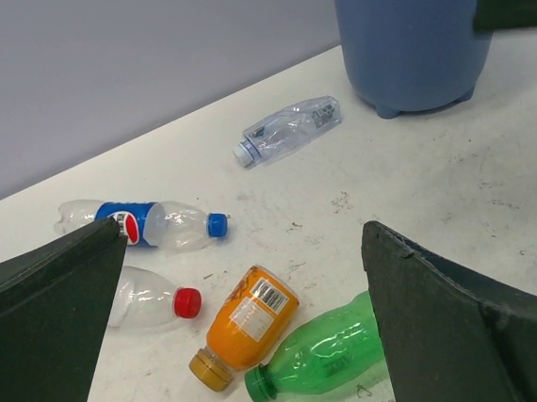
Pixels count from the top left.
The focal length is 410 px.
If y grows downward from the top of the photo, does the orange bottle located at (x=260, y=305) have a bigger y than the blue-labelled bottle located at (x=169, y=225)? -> yes
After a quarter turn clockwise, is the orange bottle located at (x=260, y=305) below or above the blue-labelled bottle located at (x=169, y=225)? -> below
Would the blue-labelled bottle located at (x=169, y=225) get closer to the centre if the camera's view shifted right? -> no
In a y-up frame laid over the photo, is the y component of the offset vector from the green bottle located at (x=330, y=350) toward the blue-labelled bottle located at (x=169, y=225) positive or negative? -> positive
